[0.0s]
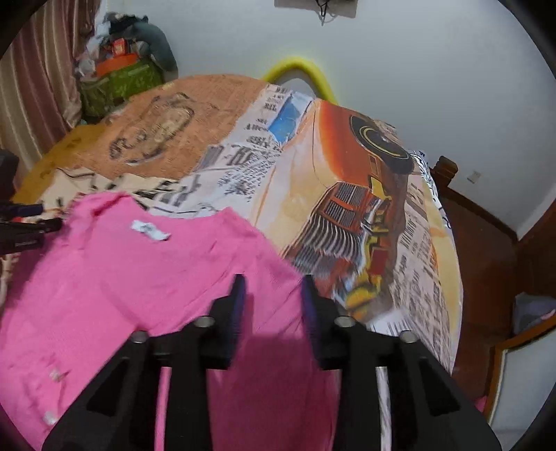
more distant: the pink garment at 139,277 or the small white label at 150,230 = the small white label
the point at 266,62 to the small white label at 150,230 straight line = 1233 millimeters
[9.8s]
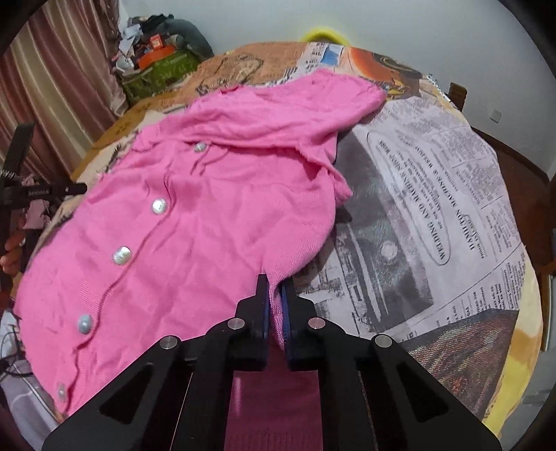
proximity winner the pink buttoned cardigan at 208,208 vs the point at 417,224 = the point at 417,224
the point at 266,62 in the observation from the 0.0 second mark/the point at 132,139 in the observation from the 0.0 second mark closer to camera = the point at 132,139 in the observation from the 0.0 second mark
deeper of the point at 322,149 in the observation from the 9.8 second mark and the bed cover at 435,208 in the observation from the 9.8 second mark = the point at 322,149 in the observation from the 9.8 second mark
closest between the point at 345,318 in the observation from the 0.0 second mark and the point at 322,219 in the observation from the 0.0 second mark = the point at 345,318 in the observation from the 0.0 second mark
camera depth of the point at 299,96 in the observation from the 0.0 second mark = 412 millimeters
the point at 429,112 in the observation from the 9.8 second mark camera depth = 182 millimeters
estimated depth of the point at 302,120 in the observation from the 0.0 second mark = 380 millimeters
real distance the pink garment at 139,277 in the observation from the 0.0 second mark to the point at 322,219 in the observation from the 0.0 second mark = 175 millimeters
